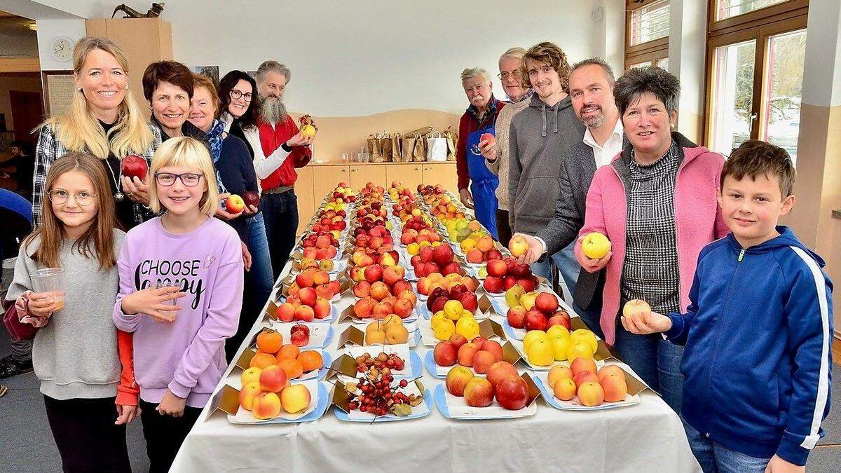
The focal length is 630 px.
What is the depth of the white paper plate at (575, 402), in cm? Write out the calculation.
Edges: (541, 395), (643, 384)
Actual size ≈ 23.6 cm
Size in pixels = √((643 − 541)² + (395 − 384)²) = 103 px
Depth = focal length × actual size ÷ size in pixels = 630 × 23.6 ÷ 103 = 144.3 cm
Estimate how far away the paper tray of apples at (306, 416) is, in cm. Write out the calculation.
Edges: (230, 422), (329, 389)
Actual size ≈ 23.4 cm
Size in pixels = √((329 − 230)² + (422 − 389)²) = 104 px
Depth = focal length × actual size ÷ size in pixels = 630 × 23.4 ÷ 104 = 141.8 cm
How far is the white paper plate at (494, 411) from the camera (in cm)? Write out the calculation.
Edges: (432, 391), (536, 412)
Actual size ≈ 23.9 cm
Size in pixels = √((536 − 432)² + (412 − 391)²) = 106 px
Depth = focal length × actual size ÷ size in pixels = 630 × 23.9 ÷ 106 = 142.0 cm
